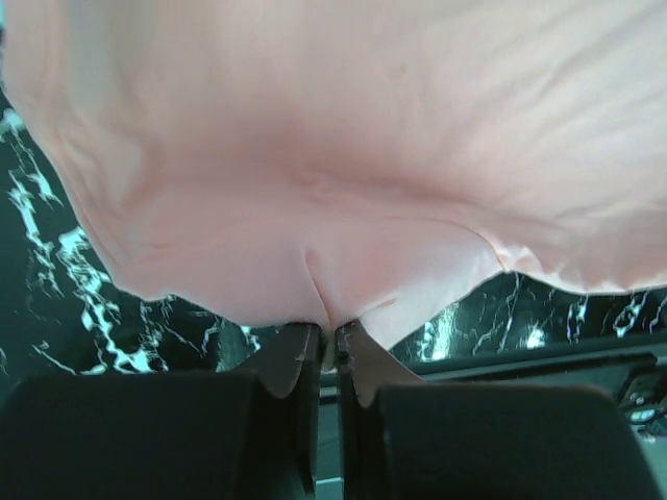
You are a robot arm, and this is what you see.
The distance between the lens and point (50,368) is 31 cm.
Taking depth into account, point (96,133) and point (602,39) are 32 cm apart.
Measured from the camera, point (150,42) is 22 cm away.
The scene depth at point (96,133) is 24 cm.
Of point (30,69) and point (636,234), the one in front from the camera's view is point (30,69).
The z-distance from the camera to point (103,32) is 21 cm.
The distance from the camera to point (602,39) is 26 cm.
